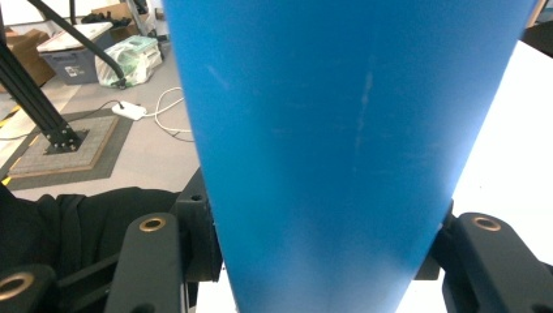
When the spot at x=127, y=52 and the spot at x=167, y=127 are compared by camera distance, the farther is the spot at x=127, y=52.
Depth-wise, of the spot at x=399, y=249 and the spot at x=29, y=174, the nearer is the spot at x=399, y=249.
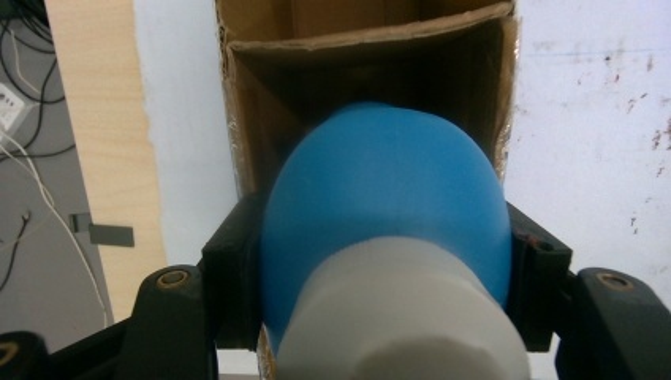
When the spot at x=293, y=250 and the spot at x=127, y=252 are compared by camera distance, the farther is the spot at x=127, y=252.
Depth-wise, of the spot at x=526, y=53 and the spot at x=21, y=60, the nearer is the spot at x=526, y=53.
